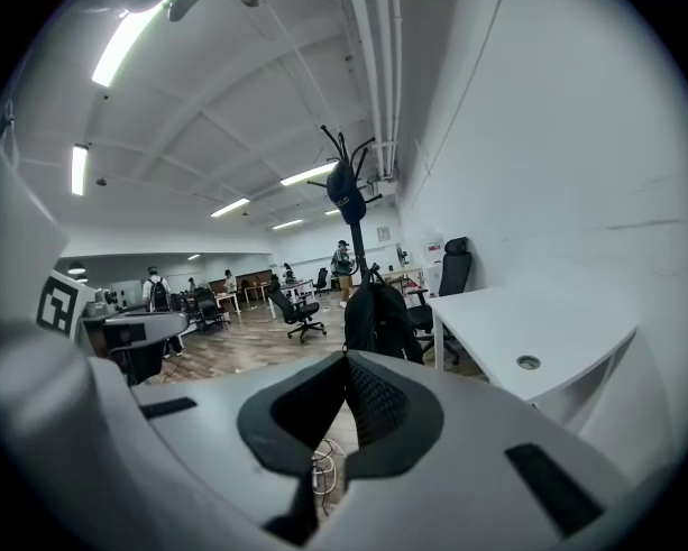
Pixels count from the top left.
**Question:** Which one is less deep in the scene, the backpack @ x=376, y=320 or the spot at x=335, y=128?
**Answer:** the backpack @ x=376, y=320

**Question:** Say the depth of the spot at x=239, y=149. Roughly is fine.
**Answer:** 2.5 m

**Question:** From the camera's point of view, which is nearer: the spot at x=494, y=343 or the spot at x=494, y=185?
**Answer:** the spot at x=494, y=343

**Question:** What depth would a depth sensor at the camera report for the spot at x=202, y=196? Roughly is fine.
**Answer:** 3.3 m

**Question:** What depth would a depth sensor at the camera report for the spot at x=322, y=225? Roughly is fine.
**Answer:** 5.0 m

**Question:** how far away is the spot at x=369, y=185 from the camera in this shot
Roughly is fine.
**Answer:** 3.8 m

